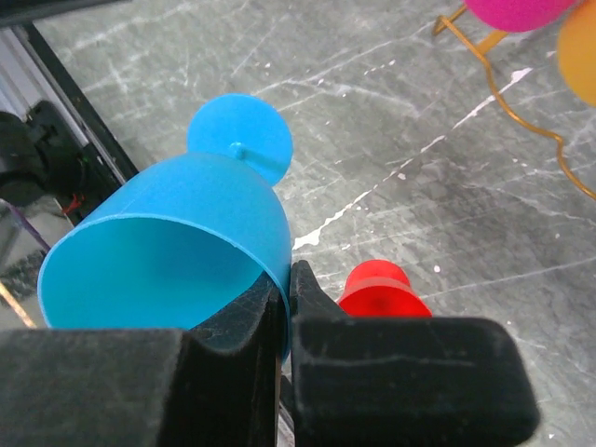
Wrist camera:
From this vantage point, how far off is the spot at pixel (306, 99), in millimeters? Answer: 429 millimeters.
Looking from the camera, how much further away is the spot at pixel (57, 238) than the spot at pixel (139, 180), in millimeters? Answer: 370 millimeters.
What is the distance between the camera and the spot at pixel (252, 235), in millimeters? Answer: 118 millimeters.
